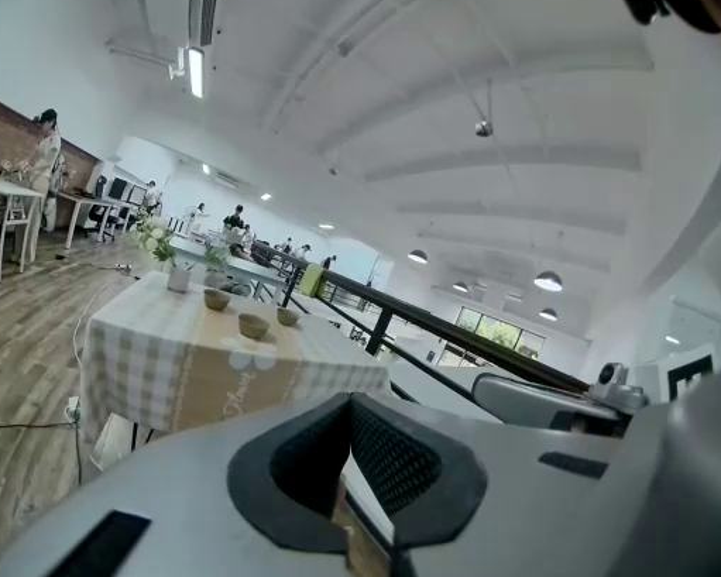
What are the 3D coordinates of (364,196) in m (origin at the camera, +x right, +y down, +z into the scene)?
(0.121, -2.220, 4.929)

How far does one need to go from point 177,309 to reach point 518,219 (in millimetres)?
5170

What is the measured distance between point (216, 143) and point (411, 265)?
17.541ft

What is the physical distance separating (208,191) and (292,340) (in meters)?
5.813

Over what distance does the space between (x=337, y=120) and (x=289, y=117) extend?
94.6 cm

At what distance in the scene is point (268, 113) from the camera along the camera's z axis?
296.1 centimetres

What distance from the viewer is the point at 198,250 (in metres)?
1.590

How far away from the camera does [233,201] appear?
4.769 metres

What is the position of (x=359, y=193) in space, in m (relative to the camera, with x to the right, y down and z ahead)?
(-0.013, -2.255, 4.840)

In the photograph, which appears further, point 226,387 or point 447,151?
point 447,151

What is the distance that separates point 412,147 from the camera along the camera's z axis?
331.3 cm

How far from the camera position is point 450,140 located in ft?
9.392

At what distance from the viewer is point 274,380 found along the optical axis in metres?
0.562

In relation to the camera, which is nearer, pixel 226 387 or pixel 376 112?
pixel 226 387

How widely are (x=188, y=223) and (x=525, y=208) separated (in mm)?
7505

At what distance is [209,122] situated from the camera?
286.4cm

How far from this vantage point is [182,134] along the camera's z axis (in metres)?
2.679

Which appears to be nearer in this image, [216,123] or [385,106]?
[385,106]

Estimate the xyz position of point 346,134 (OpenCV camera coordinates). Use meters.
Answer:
(-0.219, -2.838, 3.436)

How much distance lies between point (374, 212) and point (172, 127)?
4.729m

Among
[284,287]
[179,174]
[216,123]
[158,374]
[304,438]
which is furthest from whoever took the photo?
[179,174]

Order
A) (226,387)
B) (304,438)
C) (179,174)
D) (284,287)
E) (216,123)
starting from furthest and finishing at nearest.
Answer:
1. (179,174)
2. (216,123)
3. (284,287)
4. (226,387)
5. (304,438)

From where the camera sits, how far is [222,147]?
3.185 meters
